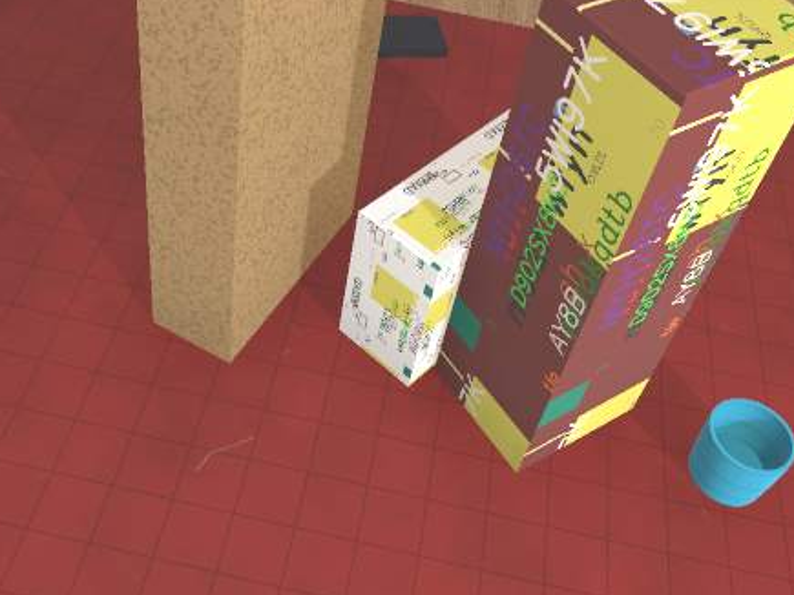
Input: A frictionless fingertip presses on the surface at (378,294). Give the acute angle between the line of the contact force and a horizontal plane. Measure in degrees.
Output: 0°.
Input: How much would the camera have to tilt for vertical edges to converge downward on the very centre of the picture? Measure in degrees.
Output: 41°.
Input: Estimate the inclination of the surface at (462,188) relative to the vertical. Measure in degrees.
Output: 90°.
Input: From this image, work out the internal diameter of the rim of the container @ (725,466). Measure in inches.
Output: 1.2 inches.
